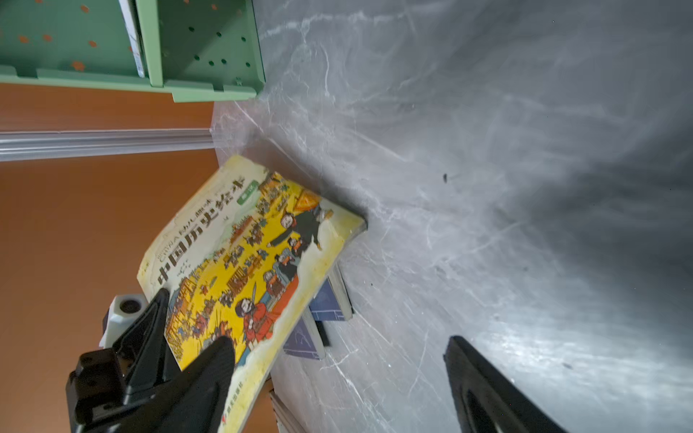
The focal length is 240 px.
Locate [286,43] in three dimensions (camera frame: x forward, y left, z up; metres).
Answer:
(0.261, 0.056, 0.167)

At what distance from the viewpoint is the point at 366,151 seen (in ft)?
0.619

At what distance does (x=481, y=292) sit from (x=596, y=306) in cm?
4.5

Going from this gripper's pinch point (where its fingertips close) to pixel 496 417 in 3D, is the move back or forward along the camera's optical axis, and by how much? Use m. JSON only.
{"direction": "back", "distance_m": 0.028}

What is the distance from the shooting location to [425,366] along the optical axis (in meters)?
0.178

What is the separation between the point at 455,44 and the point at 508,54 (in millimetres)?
27

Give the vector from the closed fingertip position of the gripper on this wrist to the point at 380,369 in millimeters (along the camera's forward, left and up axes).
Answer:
(132, -40, -89)

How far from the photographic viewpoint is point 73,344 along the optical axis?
1.741ft

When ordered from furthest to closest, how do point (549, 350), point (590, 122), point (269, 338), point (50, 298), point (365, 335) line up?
point (50, 298) > point (365, 335) > point (269, 338) > point (549, 350) > point (590, 122)

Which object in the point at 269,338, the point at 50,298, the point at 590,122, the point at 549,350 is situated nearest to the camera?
the point at 590,122

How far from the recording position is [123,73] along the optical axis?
0.248m

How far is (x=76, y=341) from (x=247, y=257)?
630 millimetres

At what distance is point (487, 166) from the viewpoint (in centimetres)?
12.0

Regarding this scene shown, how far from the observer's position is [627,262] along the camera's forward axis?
8.8cm

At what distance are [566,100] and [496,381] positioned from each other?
0.098 m

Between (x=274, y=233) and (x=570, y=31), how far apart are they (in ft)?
0.687

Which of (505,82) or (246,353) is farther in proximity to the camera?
(246,353)

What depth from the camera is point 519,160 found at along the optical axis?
0.358 ft

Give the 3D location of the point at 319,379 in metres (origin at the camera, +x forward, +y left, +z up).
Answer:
(0.359, 0.027, -0.234)

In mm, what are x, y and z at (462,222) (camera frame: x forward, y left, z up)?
(136, -69, -7)

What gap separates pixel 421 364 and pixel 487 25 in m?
0.200

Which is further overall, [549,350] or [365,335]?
[365,335]

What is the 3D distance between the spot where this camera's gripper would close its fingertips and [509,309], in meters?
0.093

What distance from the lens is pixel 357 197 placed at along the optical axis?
20.8cm

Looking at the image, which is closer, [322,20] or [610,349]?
[610,349]

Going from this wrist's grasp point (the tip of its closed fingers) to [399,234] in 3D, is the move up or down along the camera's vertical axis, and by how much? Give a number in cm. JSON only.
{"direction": "up", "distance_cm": 3.4}

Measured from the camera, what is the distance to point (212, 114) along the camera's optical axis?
2.104 feet
